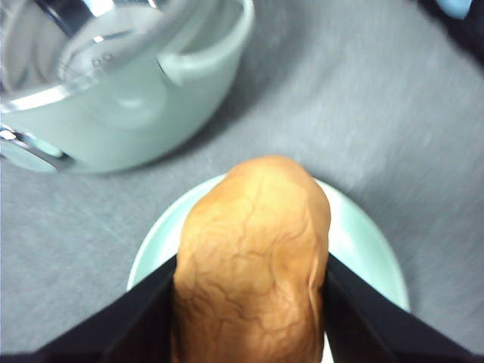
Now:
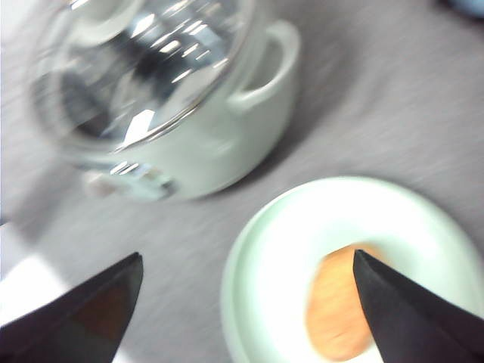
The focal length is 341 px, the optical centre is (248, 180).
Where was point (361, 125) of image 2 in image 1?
[304, 112]
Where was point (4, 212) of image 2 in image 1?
out of view
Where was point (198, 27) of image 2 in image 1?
out of view
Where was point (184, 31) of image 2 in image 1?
out of view
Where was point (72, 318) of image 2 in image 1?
on the gripper
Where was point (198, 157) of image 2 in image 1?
[103, 129]
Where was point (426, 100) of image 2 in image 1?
[375, 95]
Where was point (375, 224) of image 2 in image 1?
hidden
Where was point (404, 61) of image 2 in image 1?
[358, 46]
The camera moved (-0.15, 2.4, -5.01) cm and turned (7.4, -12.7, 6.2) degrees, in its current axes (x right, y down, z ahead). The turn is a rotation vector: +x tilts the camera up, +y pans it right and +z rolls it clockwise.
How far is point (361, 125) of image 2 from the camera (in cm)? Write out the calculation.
Match in image 1: (304, 112)
Lens distortion: small
Corrected for the turn = (304, 112) rotated by (-7.4, 12.7, -6.2) degrees = (378, 144)
Parallax in y = 144 − 125 = 19 px
Pixels from centre = 144 − 180 = -36 px
Depth = (focal length × move down − pixels from centre × move ahead) ÷ parallax = (341 × 2.4 − (-36) × (-5.01)) ÷ 19 = (818.4 − 180.36) ÷ 19 = 638.04 ÷ 19 = 33.6 cm
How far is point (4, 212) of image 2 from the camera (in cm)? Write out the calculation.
Match in image 1: out of view, so can't triangulate
Estimated depth ≈ 50.6 cm
